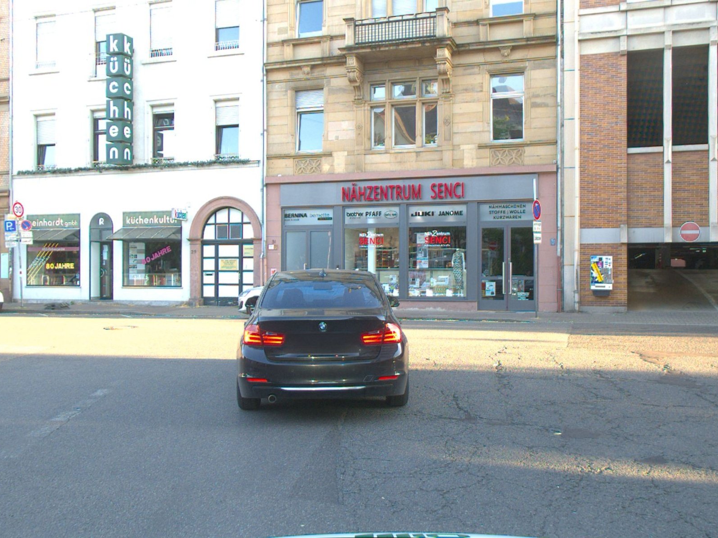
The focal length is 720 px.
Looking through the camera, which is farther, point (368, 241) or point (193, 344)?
point (368, 241)

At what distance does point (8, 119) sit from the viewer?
101ft

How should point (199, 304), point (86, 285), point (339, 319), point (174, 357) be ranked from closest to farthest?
point (339, 319)
point (174, 357)
point (199, 304)
point (86, 285)

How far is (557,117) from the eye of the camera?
2362 centimetres

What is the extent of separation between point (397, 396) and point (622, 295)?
59.2 feet

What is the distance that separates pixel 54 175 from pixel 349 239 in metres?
12.8

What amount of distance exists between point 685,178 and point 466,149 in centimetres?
700

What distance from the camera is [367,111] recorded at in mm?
25774

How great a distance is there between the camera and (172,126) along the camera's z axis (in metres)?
34.7

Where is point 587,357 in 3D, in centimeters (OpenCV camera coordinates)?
(353, 130, 1114)

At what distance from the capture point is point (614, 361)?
10.7 m

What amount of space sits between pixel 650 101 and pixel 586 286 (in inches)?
446

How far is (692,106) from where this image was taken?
31.3 metres

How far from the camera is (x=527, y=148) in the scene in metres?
23.9

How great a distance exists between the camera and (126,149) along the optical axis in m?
28.0

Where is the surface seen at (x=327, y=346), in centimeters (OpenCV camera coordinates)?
(-29, 69, 677)

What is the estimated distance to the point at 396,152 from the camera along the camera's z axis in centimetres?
2538

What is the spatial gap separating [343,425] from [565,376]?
3.95m

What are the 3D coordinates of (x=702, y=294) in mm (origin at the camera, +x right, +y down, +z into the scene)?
(12219, 853, 25518)

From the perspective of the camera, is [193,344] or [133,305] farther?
[133,305]

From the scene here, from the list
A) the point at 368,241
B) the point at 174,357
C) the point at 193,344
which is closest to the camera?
the point at 174,357

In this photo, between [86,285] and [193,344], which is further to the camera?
[86,285]

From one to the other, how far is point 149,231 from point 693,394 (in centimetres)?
2360
